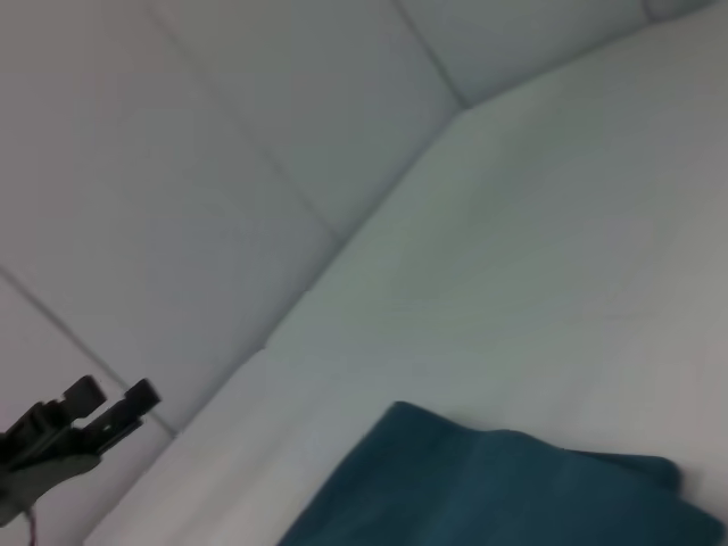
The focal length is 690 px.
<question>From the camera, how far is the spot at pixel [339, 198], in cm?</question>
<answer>110.5cm</answer>
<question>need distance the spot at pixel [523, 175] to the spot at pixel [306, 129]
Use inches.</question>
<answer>15.4in</answer>
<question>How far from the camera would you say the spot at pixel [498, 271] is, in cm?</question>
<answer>68.4cm</answer>
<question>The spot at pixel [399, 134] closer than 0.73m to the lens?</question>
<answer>No</answer>
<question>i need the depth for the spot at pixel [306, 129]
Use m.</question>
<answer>1.078m</answer>
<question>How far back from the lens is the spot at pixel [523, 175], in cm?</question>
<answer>83.3cm</answer>
